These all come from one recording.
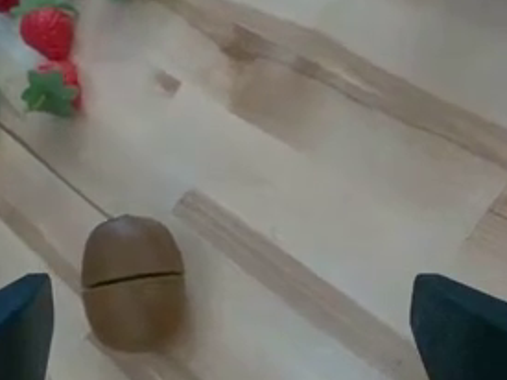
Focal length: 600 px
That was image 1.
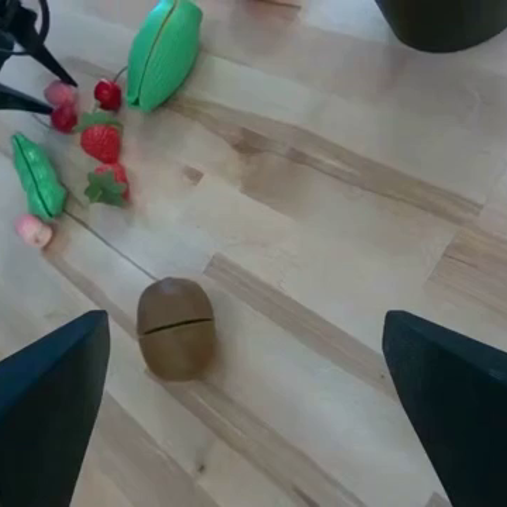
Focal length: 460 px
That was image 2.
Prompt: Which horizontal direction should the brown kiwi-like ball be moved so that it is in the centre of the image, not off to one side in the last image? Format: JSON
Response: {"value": "right"}

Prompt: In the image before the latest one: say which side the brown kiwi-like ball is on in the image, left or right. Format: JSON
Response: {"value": "left"}

